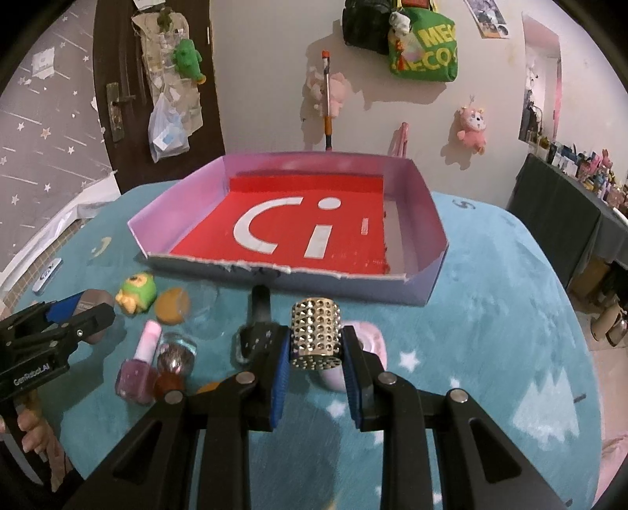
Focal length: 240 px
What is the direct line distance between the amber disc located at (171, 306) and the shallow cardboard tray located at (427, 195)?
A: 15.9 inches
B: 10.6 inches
B
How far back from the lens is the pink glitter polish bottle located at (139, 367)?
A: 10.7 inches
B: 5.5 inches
B
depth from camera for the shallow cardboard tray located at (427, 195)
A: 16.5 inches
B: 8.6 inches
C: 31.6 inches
B
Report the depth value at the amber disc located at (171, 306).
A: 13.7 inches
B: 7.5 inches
B
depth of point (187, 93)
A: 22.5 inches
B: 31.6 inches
B
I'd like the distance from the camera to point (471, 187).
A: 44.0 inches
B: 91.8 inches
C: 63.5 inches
A
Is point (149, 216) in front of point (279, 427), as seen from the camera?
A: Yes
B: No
B
